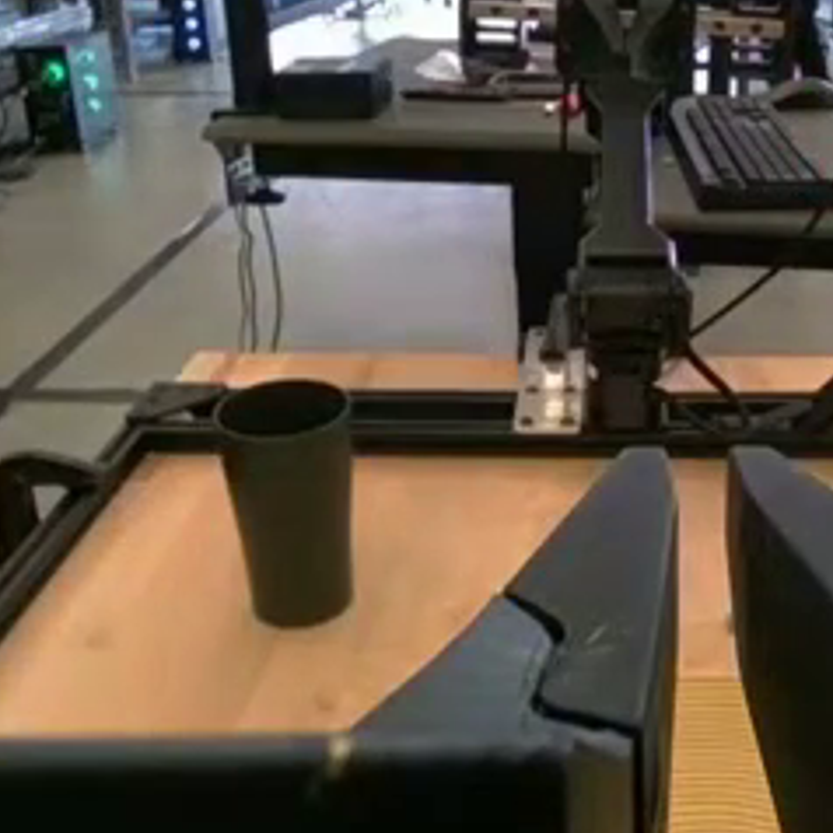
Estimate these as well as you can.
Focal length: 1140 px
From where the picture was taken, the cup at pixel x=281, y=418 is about 66.1 centimetres away.
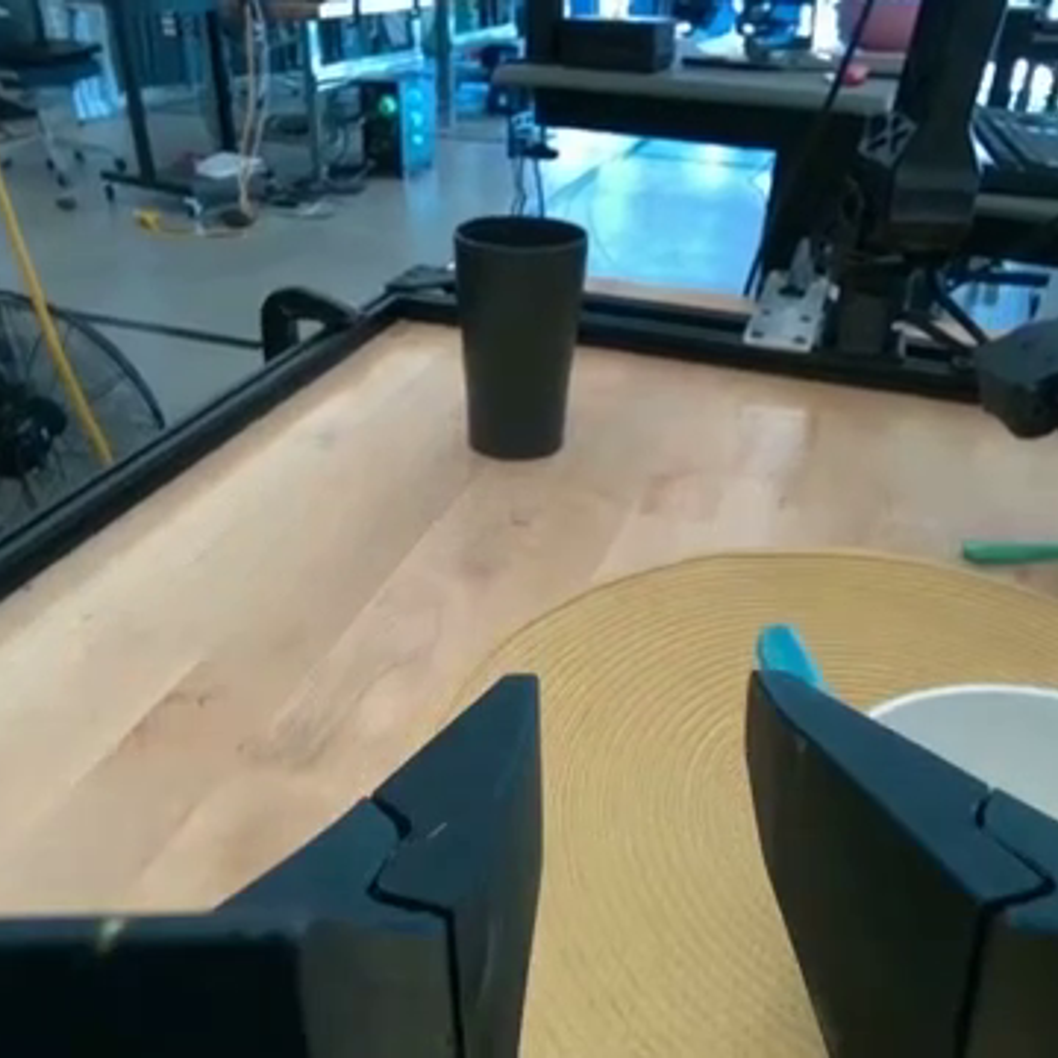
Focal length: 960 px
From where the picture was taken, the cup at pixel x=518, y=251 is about 50.4 centimetres away.
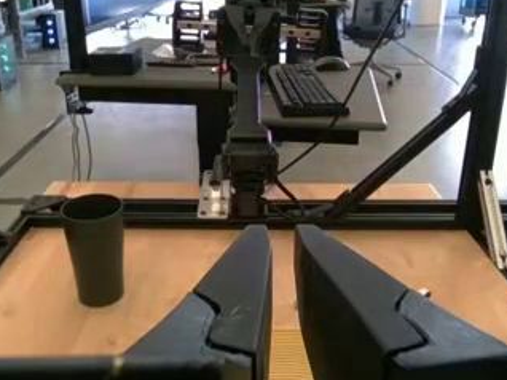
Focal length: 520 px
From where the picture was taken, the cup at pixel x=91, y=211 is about 66.1 centimetres away.
